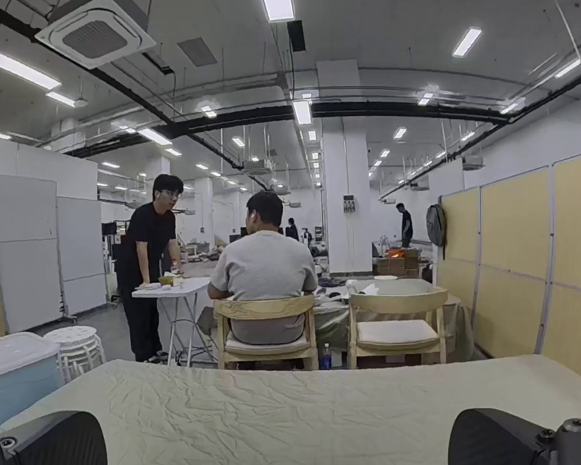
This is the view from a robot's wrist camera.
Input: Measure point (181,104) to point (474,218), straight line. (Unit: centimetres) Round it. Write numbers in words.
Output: seven hundred twenty-six centimetres
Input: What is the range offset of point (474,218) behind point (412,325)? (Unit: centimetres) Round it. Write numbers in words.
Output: seventy centimetres
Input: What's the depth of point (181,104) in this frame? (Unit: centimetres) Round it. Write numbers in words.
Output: seven hundred twenty centimetres
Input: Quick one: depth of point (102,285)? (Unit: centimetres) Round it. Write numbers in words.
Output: four hundred thirty-two centimetres
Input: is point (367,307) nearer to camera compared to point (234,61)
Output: yes
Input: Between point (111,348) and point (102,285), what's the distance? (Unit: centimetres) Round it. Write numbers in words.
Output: two hundred thirteen centimetres
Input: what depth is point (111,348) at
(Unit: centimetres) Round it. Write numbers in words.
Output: two hundred sixty-three centimetres
